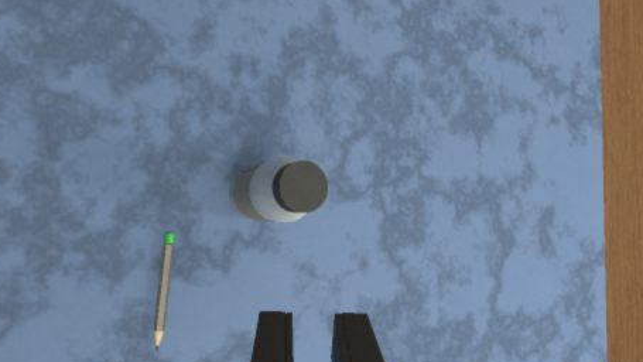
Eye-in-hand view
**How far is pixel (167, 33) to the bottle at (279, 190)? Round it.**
17cm

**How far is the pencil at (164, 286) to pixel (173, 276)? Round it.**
1cm

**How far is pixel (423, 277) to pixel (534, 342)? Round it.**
15cm

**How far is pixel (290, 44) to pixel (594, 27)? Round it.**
36cm

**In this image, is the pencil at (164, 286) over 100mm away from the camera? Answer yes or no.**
yes

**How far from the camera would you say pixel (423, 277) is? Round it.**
39cm

